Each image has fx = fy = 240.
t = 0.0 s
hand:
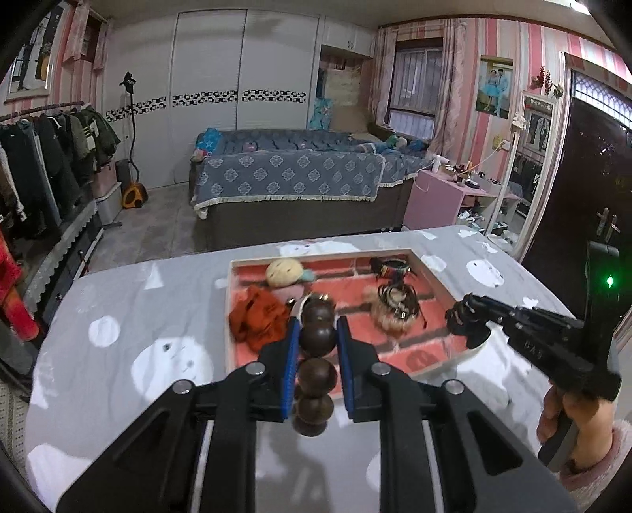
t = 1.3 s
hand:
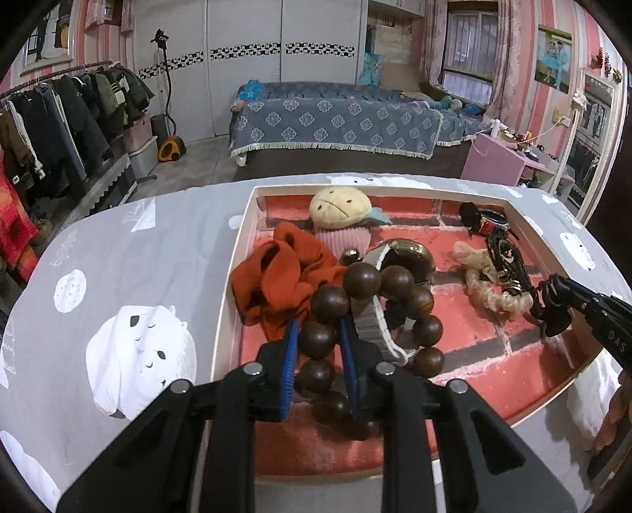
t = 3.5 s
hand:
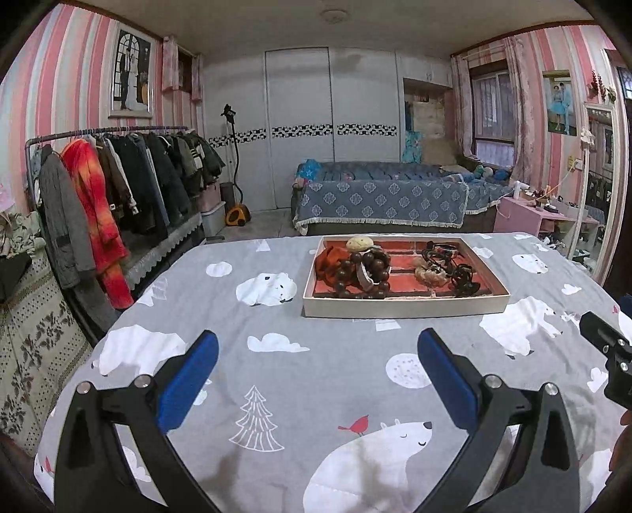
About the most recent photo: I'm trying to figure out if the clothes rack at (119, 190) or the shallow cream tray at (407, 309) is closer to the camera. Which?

shallow cream tray

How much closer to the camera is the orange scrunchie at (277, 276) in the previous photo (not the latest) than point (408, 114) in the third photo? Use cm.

297.0

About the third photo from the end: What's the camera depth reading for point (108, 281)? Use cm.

32.0

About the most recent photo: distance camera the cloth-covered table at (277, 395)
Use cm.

23.4

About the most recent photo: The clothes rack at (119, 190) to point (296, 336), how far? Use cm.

133.2

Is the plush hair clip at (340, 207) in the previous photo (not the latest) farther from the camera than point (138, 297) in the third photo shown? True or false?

false

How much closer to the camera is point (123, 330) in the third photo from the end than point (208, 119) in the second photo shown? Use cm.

233.2

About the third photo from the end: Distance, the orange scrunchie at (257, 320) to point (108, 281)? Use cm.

32.0

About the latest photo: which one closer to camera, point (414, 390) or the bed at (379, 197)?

point (414, 390)

